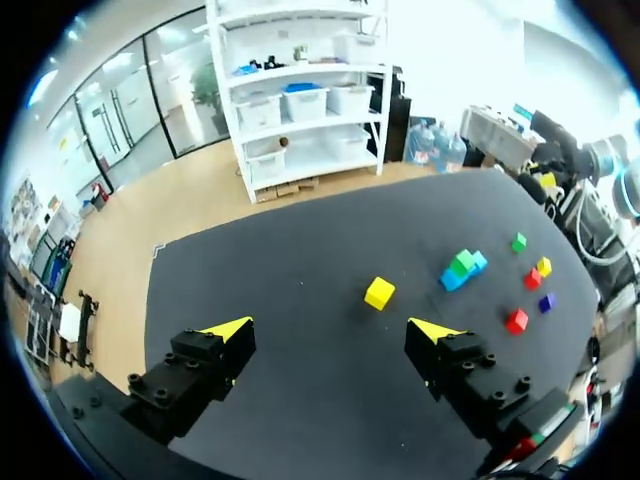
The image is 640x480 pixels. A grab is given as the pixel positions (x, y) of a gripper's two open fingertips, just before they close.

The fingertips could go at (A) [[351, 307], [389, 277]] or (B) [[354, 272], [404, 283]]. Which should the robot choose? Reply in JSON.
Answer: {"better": "A", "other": "misses"}

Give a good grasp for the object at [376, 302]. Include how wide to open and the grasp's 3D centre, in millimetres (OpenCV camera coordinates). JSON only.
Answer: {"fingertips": [[362, 287], [393, 305]], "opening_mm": 53, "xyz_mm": [72, 76, 299]}

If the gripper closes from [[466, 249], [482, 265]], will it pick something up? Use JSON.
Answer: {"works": false, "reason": "finger_hits_object"}

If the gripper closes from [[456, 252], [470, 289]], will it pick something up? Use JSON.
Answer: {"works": true}

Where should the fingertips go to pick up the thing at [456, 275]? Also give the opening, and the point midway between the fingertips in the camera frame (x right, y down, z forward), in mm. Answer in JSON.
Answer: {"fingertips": [[453, 251], [476, 283]], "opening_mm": 72, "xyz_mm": [230, 38, 302]}

